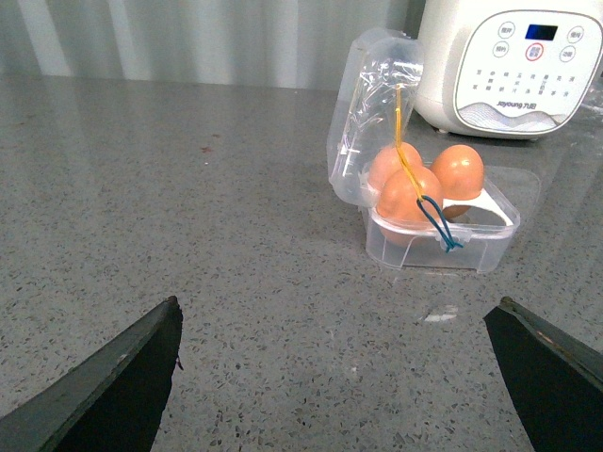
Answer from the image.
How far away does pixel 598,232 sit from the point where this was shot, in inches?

12.3 inches

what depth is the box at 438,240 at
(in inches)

9.3 inches

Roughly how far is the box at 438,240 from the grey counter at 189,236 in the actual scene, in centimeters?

17.5 centimeters

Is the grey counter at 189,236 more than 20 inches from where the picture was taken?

no

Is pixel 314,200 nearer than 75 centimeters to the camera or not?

yes

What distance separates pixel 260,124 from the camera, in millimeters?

525 millimeters

